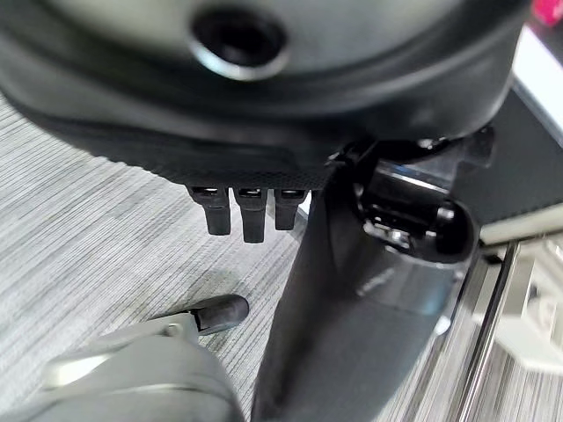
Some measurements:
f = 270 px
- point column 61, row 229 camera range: 535 mm
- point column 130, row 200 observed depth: 599 mm
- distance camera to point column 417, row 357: 69 mm
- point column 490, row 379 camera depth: 874 mm
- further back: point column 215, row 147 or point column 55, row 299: Point column 55, row 299
